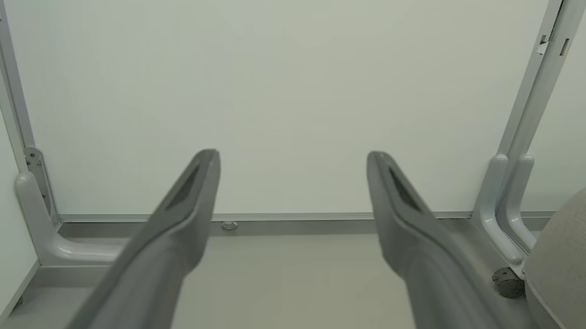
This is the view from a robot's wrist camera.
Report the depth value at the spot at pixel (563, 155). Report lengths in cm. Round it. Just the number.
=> 82
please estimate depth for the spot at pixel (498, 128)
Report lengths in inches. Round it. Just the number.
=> 30
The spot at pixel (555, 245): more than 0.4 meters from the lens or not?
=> Yes.
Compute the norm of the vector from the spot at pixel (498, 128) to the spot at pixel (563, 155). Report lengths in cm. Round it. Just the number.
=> 19
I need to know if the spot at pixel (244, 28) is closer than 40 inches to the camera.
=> Yes.
